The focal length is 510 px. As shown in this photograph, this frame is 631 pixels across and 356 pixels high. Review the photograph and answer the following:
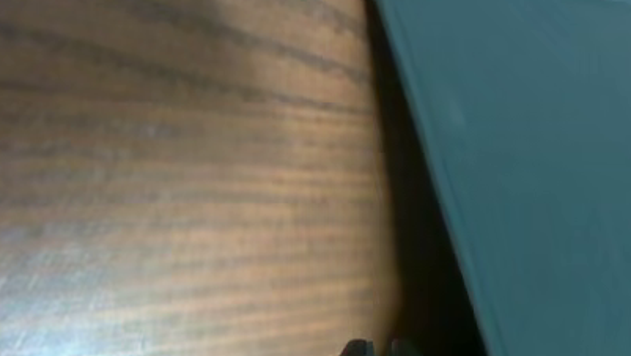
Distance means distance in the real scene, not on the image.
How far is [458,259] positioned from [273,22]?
0.276ft

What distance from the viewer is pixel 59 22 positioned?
12.1 cm

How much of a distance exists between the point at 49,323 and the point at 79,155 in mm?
40

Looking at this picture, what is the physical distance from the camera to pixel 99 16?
0.126 meters

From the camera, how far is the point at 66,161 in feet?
0.412

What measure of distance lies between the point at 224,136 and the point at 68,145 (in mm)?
38

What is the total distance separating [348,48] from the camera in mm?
163

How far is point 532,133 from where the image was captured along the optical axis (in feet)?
0.541

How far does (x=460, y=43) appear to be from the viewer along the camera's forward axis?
0.163 meters

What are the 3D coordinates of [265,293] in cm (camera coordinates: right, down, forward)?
(-1.5, 3.5, 15.7)

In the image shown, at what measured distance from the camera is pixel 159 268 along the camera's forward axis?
139 mm

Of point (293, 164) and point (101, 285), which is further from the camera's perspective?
point (293, 164)

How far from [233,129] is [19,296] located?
0.064m

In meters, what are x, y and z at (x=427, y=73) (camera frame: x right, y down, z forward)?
(0.034, -0.032, 0.152)

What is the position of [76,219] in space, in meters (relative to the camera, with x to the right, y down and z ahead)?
(-0.056, 0.010, 0.128)

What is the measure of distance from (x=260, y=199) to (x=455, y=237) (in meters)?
0.057

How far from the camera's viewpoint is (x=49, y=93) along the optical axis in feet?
0.401

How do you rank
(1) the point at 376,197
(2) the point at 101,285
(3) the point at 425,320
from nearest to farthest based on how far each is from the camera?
1. (2) the point at 101,285
2. (1) the point at 376,197
3. (3) the point at 425,320

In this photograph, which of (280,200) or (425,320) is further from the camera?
(425,320)

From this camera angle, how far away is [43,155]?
12.3cm

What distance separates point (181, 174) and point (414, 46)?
0.253 ft

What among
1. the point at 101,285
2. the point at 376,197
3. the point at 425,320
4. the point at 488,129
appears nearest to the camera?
the point at 101,285

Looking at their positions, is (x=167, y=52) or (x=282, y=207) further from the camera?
(x=282, y=207)
